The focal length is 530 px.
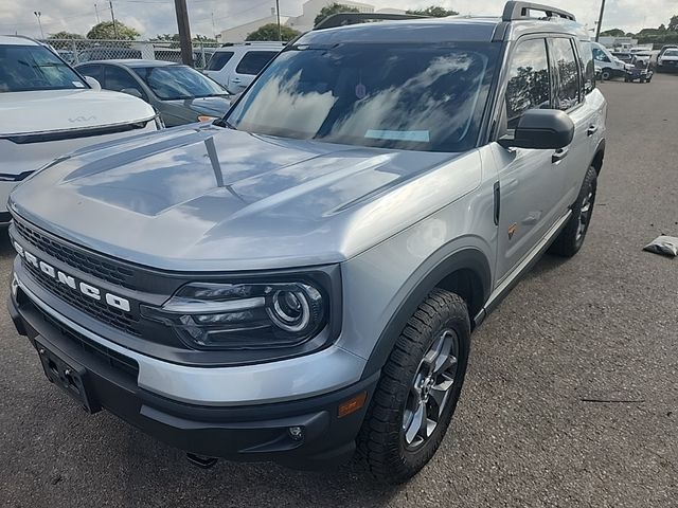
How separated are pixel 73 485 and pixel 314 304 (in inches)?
59.1

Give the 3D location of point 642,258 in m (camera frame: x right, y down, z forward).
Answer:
(2.71, 0.04, 4.73)

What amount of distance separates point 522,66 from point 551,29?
2.63 ft

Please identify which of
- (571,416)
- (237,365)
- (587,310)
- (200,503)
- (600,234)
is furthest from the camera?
(600,234)

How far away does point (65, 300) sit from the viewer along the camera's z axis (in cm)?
200

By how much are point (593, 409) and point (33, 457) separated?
2.73 metres

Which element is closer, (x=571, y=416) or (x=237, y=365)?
(x=237, y=365)

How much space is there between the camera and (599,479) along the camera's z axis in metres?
2.28

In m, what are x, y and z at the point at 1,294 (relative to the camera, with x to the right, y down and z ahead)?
(-2.52, 0.30, 3.95)

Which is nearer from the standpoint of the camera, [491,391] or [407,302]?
[407,302]

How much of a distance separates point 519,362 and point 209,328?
217cm

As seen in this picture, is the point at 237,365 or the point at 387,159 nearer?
the point at 237,365

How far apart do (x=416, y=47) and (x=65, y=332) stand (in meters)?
2.15

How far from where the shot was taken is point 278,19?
70688mm

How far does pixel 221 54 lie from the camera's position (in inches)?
473

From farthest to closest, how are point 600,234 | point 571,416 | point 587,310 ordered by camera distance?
1. point 600,234
2. point 587,310
3. point 571,416

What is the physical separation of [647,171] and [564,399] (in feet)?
21.9

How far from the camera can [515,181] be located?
8.71 ft

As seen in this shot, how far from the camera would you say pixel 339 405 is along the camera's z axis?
167 centimetres

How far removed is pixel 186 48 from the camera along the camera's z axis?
11.7 metres

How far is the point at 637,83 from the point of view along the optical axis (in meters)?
29.2

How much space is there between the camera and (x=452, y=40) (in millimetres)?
2738

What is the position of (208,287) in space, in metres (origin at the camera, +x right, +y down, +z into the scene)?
(-0.39, 0.10, 1.58)
